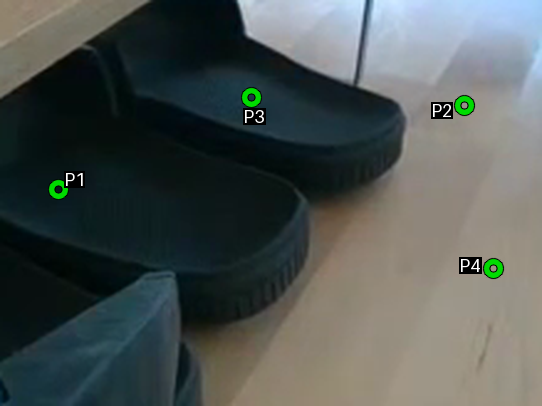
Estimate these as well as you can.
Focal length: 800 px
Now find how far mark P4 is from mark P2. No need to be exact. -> Straight line: 145 mm.
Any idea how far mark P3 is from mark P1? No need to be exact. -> 113 mm or so.
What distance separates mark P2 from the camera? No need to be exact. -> Somewhere near 469 mm.
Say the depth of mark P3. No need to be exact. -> Its depth is about 402 mm.
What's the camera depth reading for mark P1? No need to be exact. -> Somewhere near 335 mm.
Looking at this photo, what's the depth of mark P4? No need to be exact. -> Around 354 mm.
